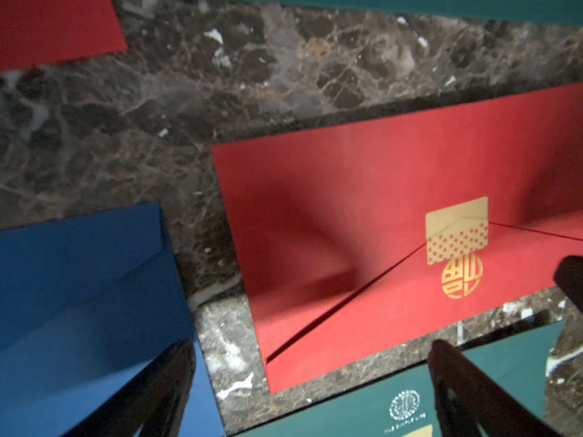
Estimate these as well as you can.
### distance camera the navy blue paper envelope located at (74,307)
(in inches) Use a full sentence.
The distance from the camera to the navy blue paper envelope located at (74,307) is 3.6 in.

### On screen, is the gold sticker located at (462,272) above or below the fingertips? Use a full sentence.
The gold sticker located at (462,272) appears above the fingertips in the 2D image.

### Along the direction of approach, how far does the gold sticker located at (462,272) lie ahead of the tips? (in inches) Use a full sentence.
The remaining forward travel before the fingers are even with the gold sticker located at (462,272) is 1.6 in.

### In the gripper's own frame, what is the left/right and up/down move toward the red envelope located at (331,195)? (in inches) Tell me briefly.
Go 0.4 in to the right and 1.9 in up.

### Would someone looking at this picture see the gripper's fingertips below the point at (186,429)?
No.

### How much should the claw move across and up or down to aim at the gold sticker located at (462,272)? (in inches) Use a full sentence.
Pointing the fingers straight at the gold sticker located at (462,272) calls for a shift of 3.3 in to the right and 0.1 in up.

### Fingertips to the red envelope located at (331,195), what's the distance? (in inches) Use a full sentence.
From the fingertips, the distance to the red envelope located at (331,195) comes to 2.3 in.

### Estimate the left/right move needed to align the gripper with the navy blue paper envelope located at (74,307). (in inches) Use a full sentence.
The left-right offset of the navy blue paper envelope located at (74,307) with respect to the end effector is 3.4 in to the left.

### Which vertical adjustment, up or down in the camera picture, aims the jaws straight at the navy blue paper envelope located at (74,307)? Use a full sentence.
For the jaws to point directly at the navy blue paper envelope located at (74,307), the camera frame direction is up.

